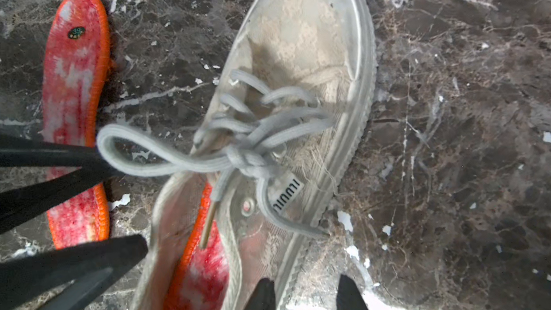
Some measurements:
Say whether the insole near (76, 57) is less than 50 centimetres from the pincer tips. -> yes
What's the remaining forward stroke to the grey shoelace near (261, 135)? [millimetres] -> 45 millimetres
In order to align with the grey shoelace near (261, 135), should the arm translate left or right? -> left
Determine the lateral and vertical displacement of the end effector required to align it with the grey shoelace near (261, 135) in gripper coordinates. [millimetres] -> 20 millimetres left; 34 millimetres up
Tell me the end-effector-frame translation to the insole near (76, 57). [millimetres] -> 207 millimetres left; 41 millimetres up; 178 millimetres forward
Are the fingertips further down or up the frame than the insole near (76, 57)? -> down
